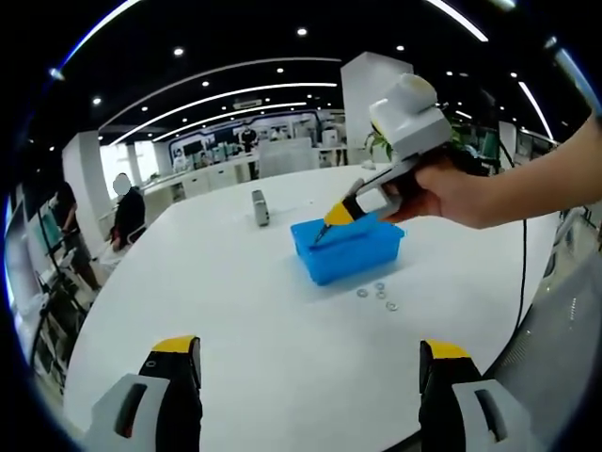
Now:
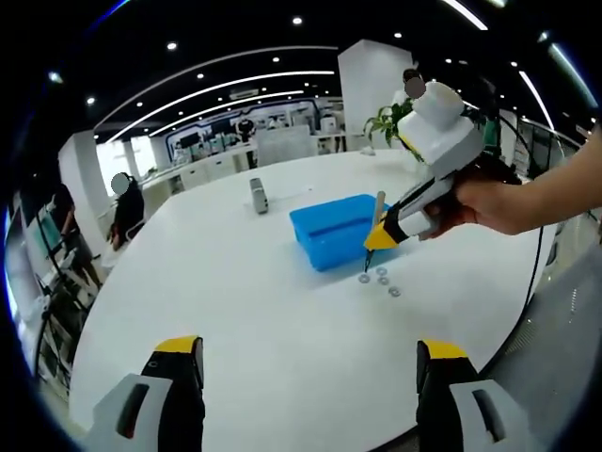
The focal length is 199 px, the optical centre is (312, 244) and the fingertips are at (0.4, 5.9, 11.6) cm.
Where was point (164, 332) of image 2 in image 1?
[161, 334]
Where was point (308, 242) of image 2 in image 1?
[308, 256]
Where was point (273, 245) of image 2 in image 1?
[273, 257]
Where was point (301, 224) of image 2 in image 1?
[302, 238]
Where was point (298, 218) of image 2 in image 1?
[299, 232]
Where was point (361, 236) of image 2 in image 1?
[360, 251]
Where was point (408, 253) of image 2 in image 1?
[405, 268]
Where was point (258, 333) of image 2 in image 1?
[256, 342]
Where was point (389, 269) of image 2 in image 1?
[387, 284]
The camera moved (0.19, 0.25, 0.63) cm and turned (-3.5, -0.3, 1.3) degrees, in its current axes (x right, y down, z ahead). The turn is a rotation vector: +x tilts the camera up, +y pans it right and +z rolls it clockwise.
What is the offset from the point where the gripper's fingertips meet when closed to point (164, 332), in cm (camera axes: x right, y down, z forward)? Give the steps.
Match in image 1: (161, 334)
Lens distortion: too large to triangulate
Depth: about 21.2 cm
Right of the camera: about -22.0 cm
Down from the camera: about 13.1 cm
Offset = (right, down, depth) - fingertips = (-22.0, 13.1, 21.2) - (0.4, 5.9, 11.6) = (-22.4, 7.2, 9.6) cm
Would closing now pinch that exact spot? no
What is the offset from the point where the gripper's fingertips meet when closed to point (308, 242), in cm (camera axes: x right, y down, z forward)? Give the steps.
Match in image 1: (308, 256)
Lens distortion: small
With the camera's turn undone = (308, 256) rotated by (3.5, 0.3, -1.3) degrees = (309, 244)
Disparity in y = 244 - 242 = 2 px, too small to triangulate
Depth: about 27.2 cm
Right of the camera = (x - centre x) * depth / focal length = (308 - 312) * 27.2 / 199 = -0.5 cm
Down from the camera = (y - centre y) * depth / focal length = (242 - 244) * 27.2 / 199 = -0.3 cm
Offset = (right, down, depth) - fingertips = (-0.5, -0.3, 27.2) - (0.4, 5.9, 11.6) = (-0.9, -6.2, 15.6) cm
Would closing now pinch that exact spot? no
